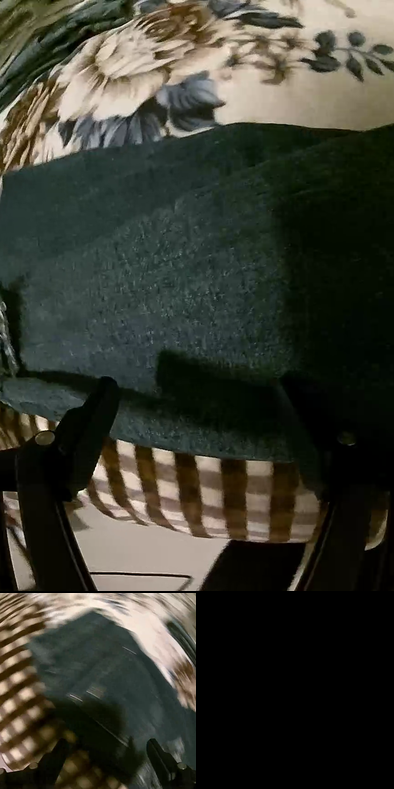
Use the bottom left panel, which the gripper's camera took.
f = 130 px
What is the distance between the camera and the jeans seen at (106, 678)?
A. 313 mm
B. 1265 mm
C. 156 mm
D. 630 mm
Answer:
C
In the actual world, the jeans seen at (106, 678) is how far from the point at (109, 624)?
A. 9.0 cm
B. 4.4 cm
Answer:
A
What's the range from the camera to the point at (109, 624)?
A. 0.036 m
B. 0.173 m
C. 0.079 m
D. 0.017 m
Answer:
B
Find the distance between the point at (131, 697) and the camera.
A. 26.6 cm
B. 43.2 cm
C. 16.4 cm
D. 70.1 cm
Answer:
C
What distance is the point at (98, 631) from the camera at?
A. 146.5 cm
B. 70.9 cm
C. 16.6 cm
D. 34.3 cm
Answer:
C
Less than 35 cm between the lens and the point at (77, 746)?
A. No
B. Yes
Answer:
B
